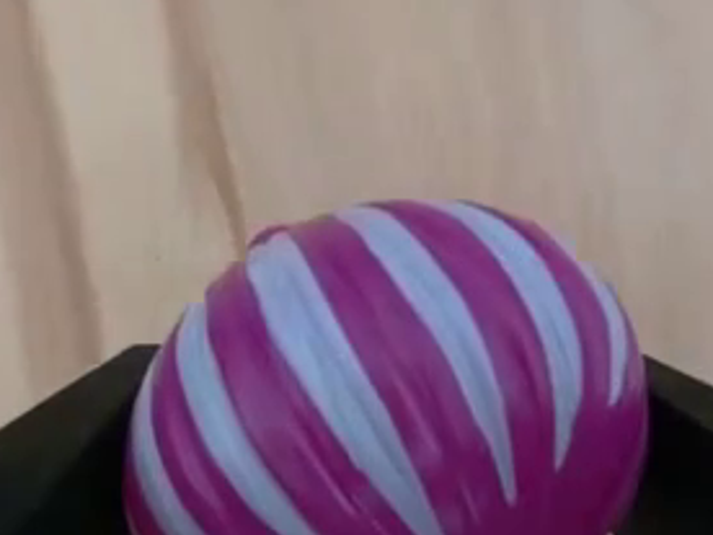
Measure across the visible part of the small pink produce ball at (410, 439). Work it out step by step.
True span ≈ 4.7 cm
Endpoints: (130, 439), (644, 439)
Apparent span = 644 - 130 = 514 px
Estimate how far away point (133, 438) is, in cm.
7.9
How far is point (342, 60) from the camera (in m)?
0.215
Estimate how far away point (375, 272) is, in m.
0.072
